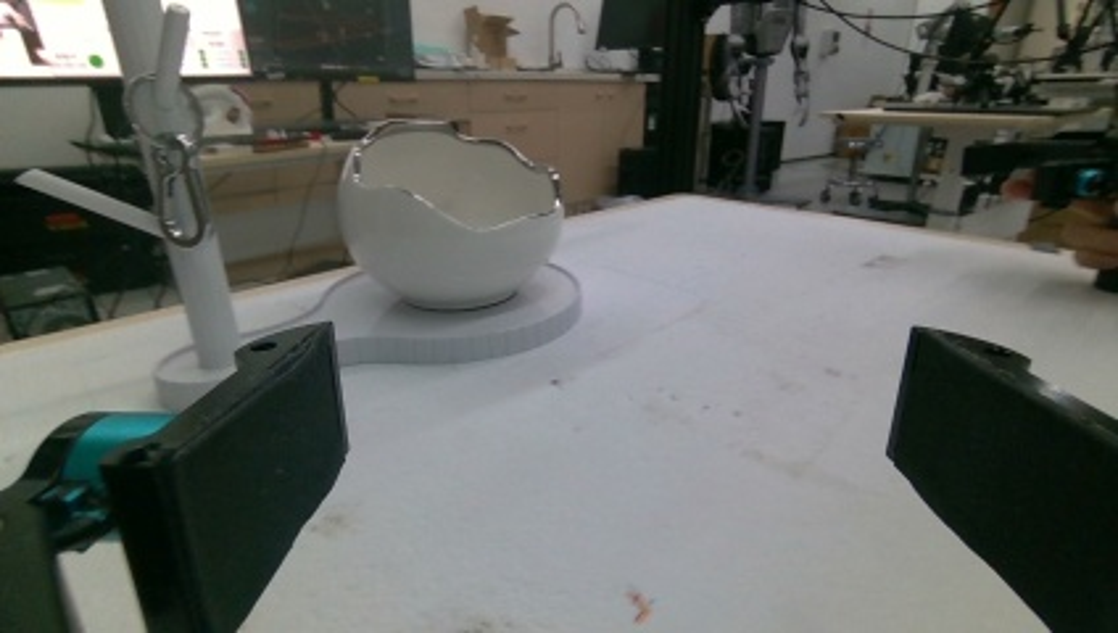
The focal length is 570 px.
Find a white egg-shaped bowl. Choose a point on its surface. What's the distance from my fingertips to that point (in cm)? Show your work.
Where the fingertips would meet: at (608, 354), depth ~ 11.4 cm
White egg-shaped bowl: at (444, 251), depth ~ 30.3 cm
Forward = object depth - fingertip depth = 30.3 - 11.4 = 18.9 cm
Right of the fingertips ~ -7.0 cm
Down from the fingertips ~ -4.2 cm
Straight-line distance = sqrt(forward**2 + right**2 + down**2) = sqrt(18.9**2 + (-7.0)**2 + (-4.2)**2) = 20.6 cm
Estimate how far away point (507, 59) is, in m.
2.898
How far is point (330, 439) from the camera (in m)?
0.087
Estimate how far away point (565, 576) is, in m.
0.176
